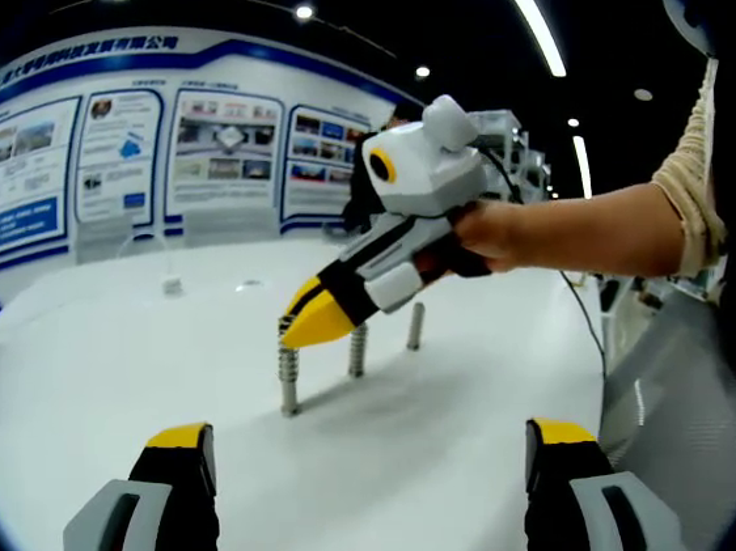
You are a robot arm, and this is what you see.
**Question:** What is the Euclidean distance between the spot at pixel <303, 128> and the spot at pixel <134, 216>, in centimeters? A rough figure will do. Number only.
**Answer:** 162

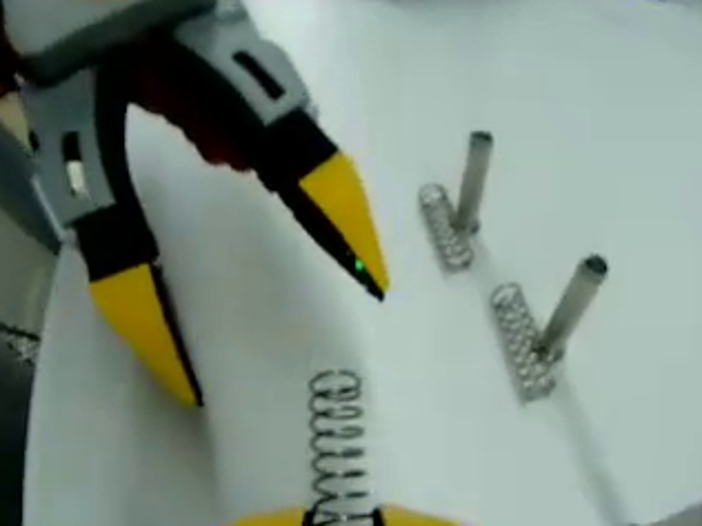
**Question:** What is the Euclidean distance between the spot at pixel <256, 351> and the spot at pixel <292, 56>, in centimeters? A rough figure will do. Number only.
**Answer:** 31

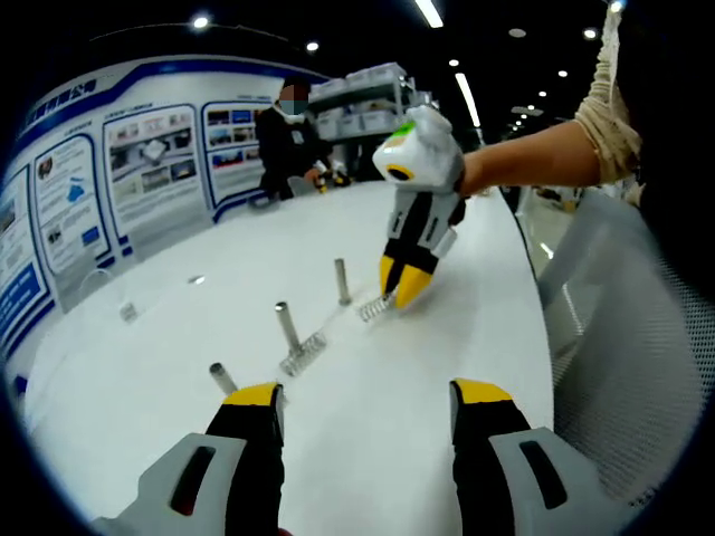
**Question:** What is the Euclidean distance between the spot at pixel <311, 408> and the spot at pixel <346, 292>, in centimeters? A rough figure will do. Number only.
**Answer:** 15

